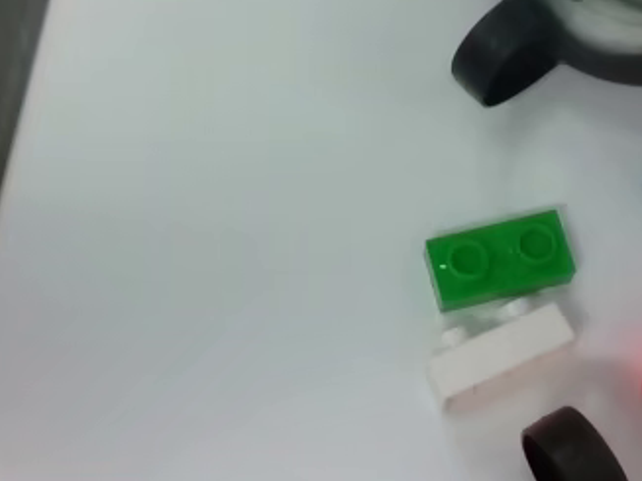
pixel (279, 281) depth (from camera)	28.6 centimeters
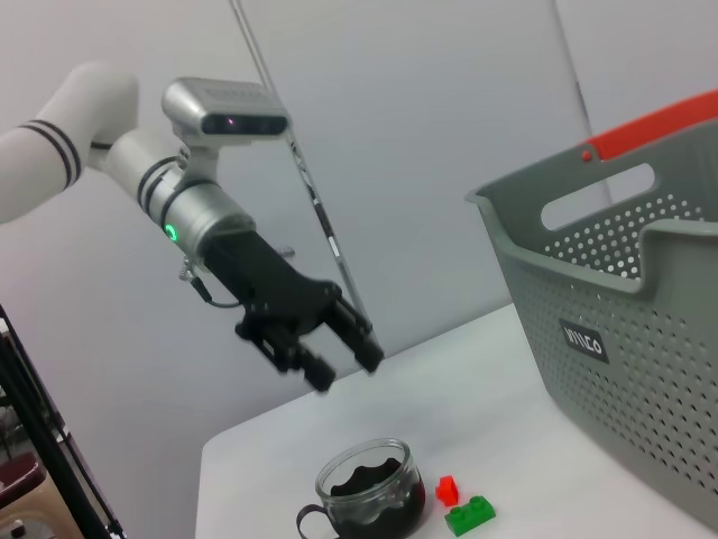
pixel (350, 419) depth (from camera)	72.6 centimeters
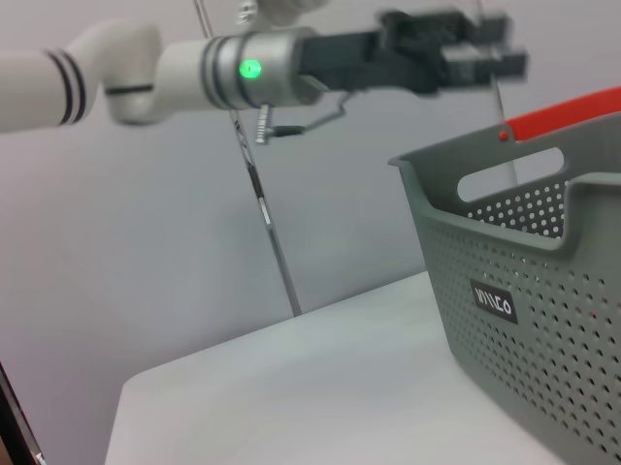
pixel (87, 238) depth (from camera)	75.2 centimeters
